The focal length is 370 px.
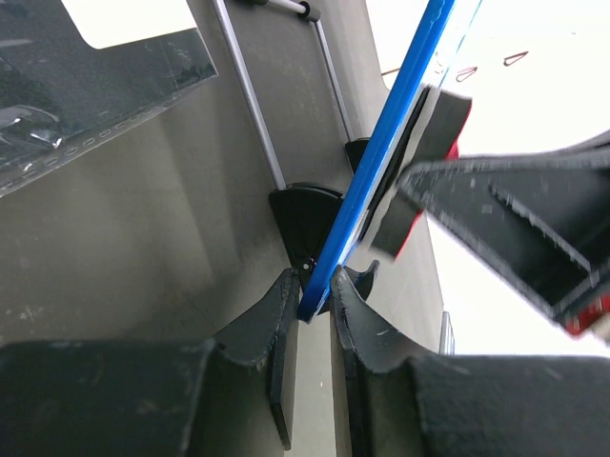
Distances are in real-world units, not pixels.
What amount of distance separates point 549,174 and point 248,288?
126 mm

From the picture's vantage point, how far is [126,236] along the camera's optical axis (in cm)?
10.3

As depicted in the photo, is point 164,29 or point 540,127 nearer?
point 164,29

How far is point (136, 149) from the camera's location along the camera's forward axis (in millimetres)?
112

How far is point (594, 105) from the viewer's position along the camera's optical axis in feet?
2.19

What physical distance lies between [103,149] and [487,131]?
2.546ft

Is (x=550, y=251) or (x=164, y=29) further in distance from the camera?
(x=550, y=251)

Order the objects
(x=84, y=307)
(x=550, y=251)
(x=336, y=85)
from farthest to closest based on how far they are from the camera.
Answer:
1. (x=336, y=85)
2. (x=550, y=251)
3. (x=84, y=307)

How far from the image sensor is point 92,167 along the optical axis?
0.319 ft

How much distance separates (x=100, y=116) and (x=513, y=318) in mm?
941

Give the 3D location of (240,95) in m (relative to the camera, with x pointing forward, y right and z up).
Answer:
(0.173, -0.032, 0.062)

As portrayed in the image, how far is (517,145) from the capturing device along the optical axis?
0.73 meters

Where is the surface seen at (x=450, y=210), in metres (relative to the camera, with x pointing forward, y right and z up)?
(0.148, 0.056, 0.007)

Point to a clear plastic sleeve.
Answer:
(86, 86)

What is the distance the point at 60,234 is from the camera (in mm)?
87

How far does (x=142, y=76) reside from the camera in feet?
0.31

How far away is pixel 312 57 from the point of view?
28.2 centimetres

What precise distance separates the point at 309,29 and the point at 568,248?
24.0 cm
